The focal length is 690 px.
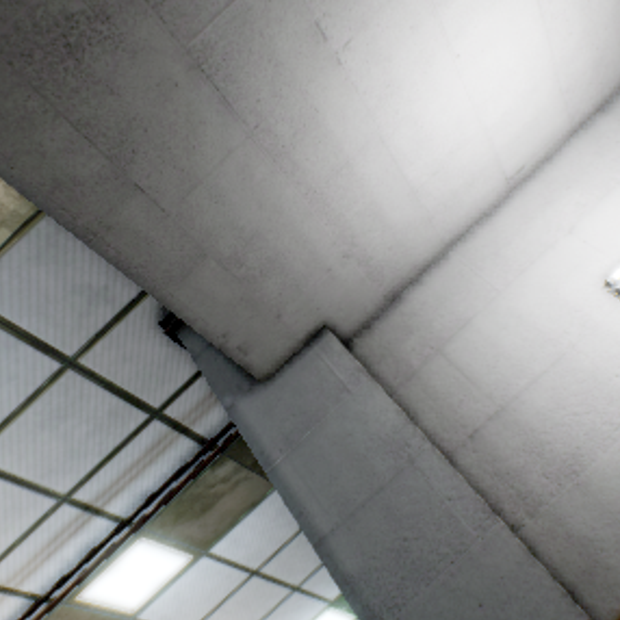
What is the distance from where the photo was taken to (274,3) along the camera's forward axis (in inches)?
97.3

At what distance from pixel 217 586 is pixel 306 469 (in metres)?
3.98

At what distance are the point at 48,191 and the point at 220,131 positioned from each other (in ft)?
2.27

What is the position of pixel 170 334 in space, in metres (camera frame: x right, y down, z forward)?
(-0.86, 0.14, 4.16)

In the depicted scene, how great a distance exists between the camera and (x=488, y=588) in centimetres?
277

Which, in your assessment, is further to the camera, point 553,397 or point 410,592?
point 553,397

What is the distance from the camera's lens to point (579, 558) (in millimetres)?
2912

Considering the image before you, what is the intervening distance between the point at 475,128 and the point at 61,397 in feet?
9.68

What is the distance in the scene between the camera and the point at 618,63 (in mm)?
3720

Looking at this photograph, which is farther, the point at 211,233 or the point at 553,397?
the point at 553,397

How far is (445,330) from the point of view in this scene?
3656mm

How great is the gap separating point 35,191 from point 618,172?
9.36ft

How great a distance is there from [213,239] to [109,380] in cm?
192

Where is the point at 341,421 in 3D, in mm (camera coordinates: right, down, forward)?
(137, 525, 3392)

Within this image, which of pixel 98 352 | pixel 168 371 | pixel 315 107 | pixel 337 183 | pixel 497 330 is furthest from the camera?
pixel 168 371

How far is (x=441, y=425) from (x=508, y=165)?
1425 mm

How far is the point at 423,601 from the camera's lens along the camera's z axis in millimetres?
2852

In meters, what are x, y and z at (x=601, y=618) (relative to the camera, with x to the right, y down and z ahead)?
(1.09, 1.16, 2.79)

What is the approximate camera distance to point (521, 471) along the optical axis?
3166 mm

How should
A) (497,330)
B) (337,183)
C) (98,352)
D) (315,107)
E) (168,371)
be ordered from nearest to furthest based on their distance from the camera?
(315,107)
(337,183)
(497,330)
(98,352)
(168,371)

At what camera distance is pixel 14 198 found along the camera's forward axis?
11.2ft

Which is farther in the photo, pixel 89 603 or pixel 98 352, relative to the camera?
pixel 89 603

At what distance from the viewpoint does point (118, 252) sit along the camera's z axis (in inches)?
108
